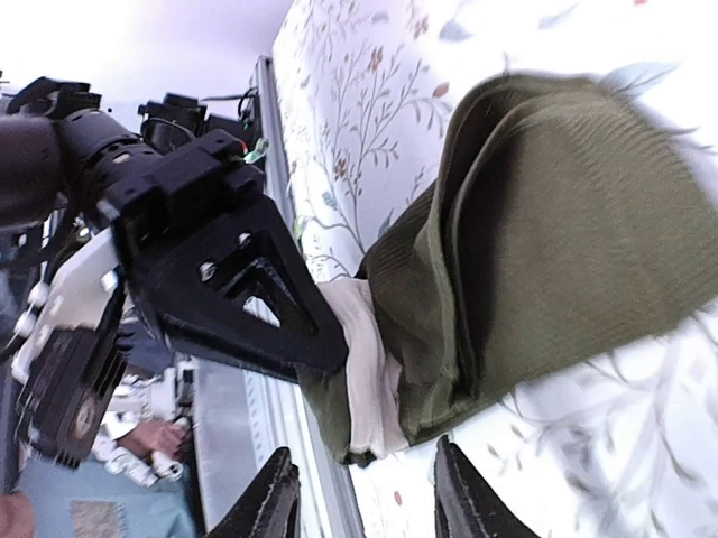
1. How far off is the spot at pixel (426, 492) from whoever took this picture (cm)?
13.9
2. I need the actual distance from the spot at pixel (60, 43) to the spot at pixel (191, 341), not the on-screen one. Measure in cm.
68.4
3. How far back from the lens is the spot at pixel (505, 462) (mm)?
111
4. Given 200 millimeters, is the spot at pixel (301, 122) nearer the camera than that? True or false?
False.
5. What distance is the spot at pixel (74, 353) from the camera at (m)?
0.105
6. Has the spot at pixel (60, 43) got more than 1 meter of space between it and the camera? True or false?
False.
